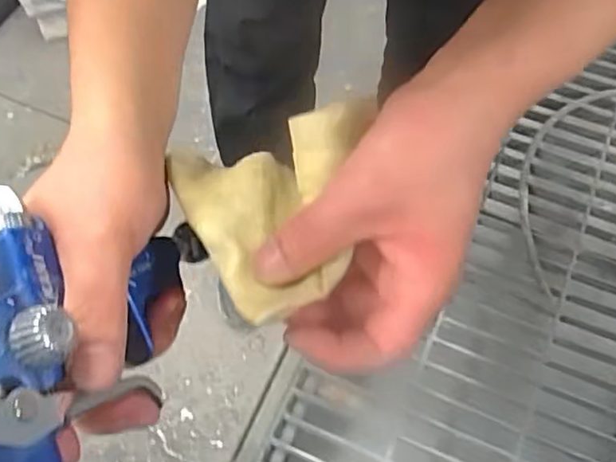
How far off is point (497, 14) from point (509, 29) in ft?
0.06

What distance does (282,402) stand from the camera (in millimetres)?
987

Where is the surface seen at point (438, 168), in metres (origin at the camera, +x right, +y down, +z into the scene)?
(0.053, -0.025, 0.244)

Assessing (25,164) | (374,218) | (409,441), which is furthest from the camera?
(25,164)

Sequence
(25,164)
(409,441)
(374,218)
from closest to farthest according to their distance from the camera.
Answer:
1. (374,218)
2. (409,441)
3. (25,164)

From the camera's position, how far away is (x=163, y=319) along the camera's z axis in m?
0.27

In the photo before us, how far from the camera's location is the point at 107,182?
0.820 ft

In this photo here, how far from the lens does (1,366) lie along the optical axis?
0.658ft

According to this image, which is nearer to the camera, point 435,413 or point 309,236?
point 309,236

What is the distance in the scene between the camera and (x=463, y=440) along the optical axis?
3.143 feet

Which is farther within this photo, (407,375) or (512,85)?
(407,375)

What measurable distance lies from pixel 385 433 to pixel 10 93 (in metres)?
1.03

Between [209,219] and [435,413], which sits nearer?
[209,219]

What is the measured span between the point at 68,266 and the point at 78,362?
0.128 ft

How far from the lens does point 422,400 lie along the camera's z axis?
1004 millimetres

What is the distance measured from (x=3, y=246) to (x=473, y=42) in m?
0.21

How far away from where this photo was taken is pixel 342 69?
1.27 metres

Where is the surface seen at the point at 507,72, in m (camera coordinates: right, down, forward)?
(0.083, -0.066, 0.253)

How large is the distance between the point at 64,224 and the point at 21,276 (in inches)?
1.12

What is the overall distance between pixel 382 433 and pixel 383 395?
0.204 feet

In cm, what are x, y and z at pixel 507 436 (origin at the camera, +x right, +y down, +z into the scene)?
(31.2, 32.1, 95.3)

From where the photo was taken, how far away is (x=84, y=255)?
0.768 ft

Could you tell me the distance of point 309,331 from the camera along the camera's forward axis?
0.27 m
